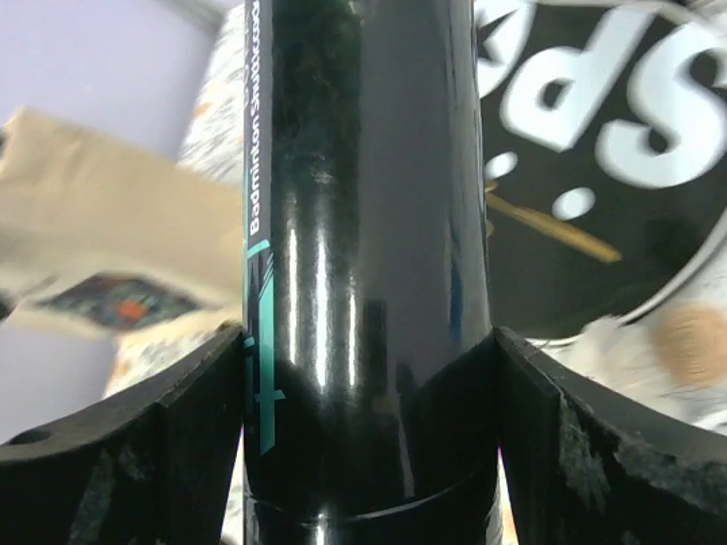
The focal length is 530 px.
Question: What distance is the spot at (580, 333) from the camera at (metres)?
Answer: 0.308 metres or so.

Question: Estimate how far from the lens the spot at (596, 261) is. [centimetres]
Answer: About 31.5 centimetres.

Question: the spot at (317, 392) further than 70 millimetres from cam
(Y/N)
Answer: Y

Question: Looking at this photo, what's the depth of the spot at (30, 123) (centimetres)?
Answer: That's 42.7 centimetres.

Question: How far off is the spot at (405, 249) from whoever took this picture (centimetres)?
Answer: I'd estimate 11.4 centimetres.

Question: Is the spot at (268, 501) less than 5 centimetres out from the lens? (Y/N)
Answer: N

